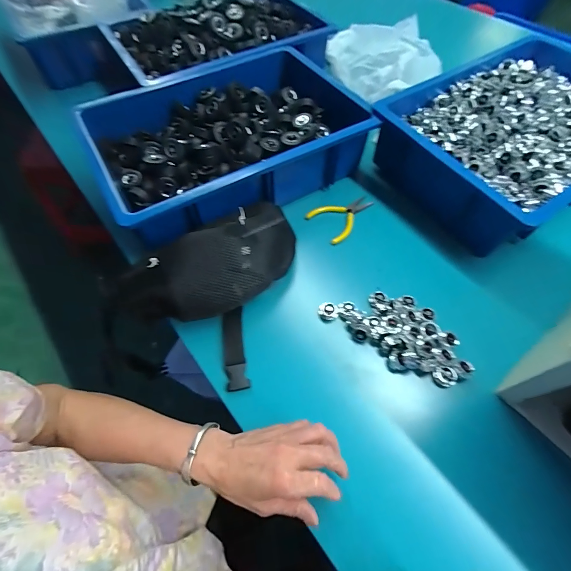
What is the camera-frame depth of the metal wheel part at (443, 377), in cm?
40.1
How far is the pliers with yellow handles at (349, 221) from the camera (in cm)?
55.0
